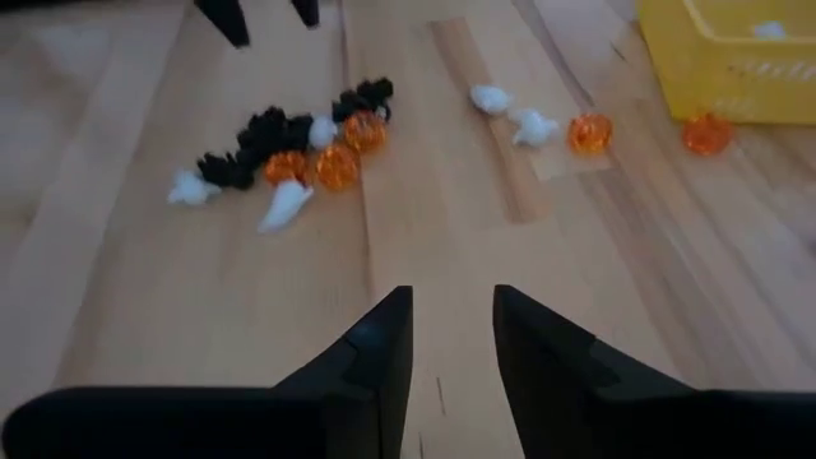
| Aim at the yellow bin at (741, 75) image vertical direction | Up. |
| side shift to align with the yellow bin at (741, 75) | 15.1 cm right. |
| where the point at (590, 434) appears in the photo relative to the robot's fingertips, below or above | Below. |
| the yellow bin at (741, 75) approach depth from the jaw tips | 12.0 cm. |
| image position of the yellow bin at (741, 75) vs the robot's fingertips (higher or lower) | Higher. |
